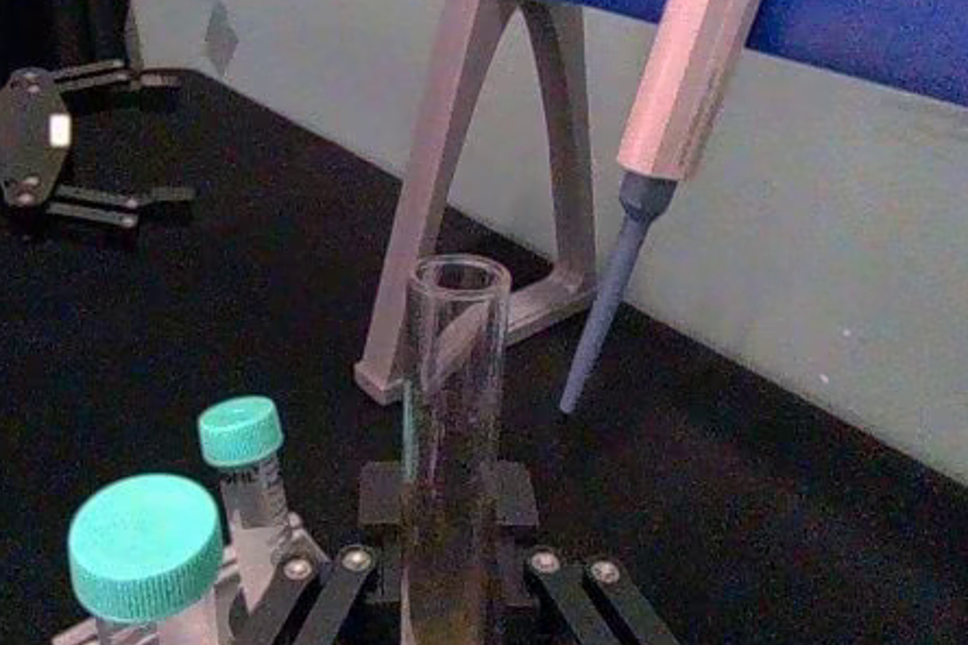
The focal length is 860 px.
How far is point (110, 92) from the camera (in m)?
0.41
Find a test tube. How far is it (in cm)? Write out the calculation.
Location: (144, 537)
Edges: (87, 610), (215, 598)
Span in the image = sqrt((215 - 87)^2 + (610 - 598)^2) = 129 px
Actual span ≈ 2.8 cm
Distance from the camera = focal length * actual span / span in the image = 860 * 2.8 / 129 = 18.7 cm
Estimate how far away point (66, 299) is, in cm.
51.3
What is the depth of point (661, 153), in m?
0.28
